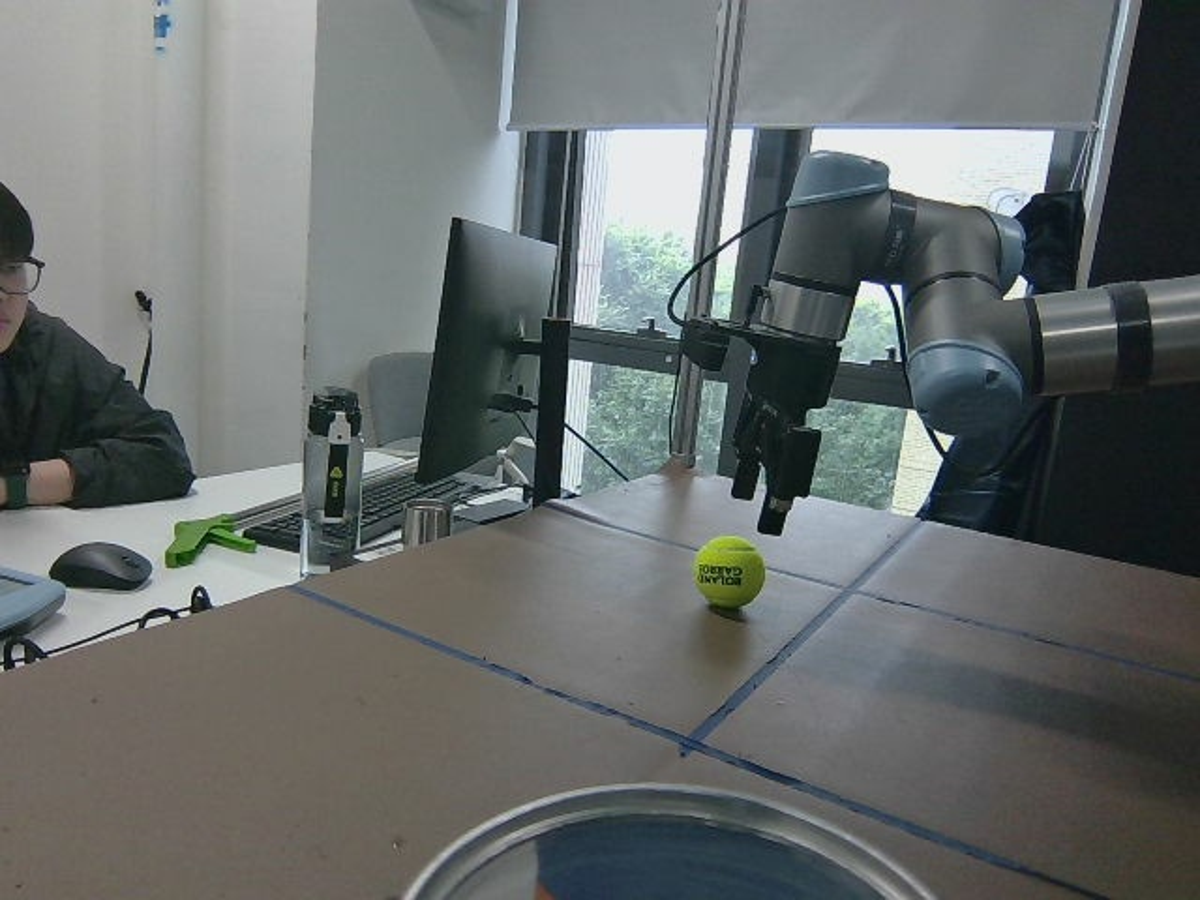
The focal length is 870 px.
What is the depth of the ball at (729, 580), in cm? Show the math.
Physical size ≈ 6.6 cm
Opposite edges: (729, 537), (729, 608)
Size in the image = 608 - 537 = 71 px
Distance from the camera = focal length · physical size / size in the image = 870 · 6.6 / 71 = 80.9 cm
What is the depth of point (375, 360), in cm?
246.2
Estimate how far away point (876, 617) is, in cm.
84.5
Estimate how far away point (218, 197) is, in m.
2.364
